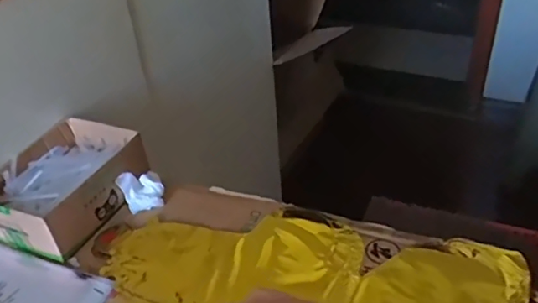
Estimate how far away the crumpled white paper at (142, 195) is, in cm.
70.3
